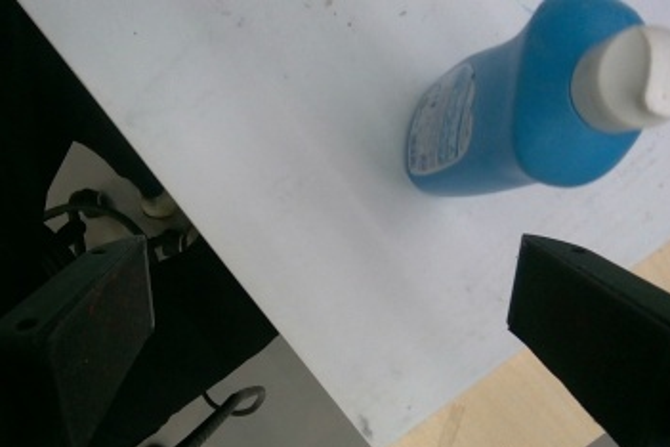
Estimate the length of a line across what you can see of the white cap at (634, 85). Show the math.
True size ≈ 3.2 cm
Edges: (634, 27), (634, 128)
Apparent size = 128 - 27 = 101 px
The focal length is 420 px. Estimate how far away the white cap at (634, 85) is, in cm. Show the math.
Depth = focal length × true size / apparent size = 420 × 3.2 / 101 = 13.3 cm
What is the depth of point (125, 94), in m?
0.315
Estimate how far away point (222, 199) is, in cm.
32.2
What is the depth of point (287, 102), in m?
0.317
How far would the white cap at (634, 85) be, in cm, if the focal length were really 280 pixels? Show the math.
Depth = focal length × true size / apparent size = 280 × 3.2 / 101 = 8.9 cm
